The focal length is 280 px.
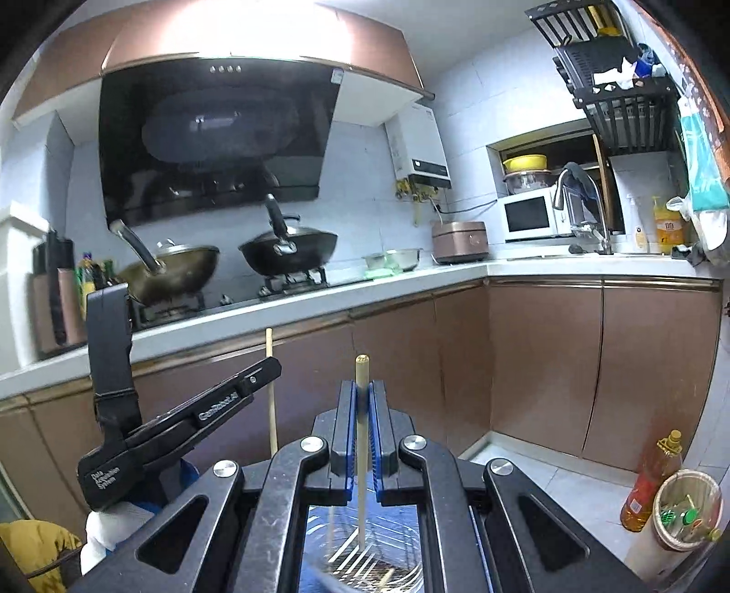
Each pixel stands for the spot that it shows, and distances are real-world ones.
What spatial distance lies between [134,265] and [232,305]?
29.0 centimetres

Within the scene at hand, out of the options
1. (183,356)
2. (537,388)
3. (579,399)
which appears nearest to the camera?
(183,356)

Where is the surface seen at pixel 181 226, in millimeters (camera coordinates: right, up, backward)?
(-699, 354, -889)

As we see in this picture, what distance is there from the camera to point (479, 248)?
50.88 inches

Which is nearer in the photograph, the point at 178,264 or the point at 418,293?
the point at 178,264

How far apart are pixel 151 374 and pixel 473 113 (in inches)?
75.31

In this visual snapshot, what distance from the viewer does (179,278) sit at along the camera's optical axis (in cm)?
60.8

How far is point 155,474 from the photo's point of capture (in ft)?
0.289

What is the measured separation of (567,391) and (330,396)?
2.622 ft

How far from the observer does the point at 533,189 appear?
1.173 meters

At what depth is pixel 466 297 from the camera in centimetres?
89.9

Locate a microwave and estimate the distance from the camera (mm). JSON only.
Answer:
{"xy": [529, 219], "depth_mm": 1193}

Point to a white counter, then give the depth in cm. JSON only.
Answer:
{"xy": [410, 278], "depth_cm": 74.0}

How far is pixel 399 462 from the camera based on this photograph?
76 mm

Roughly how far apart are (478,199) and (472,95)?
2.303 feet

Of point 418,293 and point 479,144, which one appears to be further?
point 479,144

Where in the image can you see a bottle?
(648, 488)

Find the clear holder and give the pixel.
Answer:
(365, 547)

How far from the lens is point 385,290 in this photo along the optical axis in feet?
2.280

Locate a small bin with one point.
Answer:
(684, 511)

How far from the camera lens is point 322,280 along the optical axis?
3.130 feet

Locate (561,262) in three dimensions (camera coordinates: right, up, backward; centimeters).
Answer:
(62.8, 17.3, -70.0)
